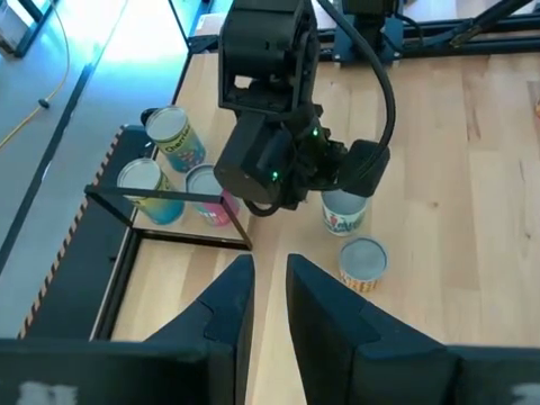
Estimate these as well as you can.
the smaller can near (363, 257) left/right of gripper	Right
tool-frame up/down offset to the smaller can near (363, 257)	Down 7.0 in
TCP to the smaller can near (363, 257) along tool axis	13.6 in
